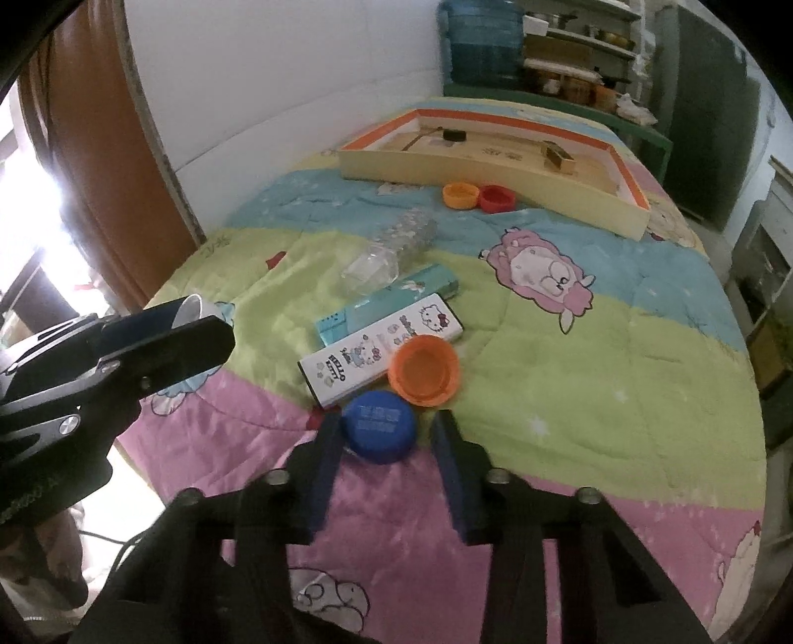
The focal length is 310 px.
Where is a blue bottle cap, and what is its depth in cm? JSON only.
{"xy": [378, 421], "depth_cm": 11.7}
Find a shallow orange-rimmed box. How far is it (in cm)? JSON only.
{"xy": [601, 195], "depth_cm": 18.3}
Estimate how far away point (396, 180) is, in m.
0.27
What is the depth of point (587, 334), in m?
0.15
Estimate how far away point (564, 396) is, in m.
0.13
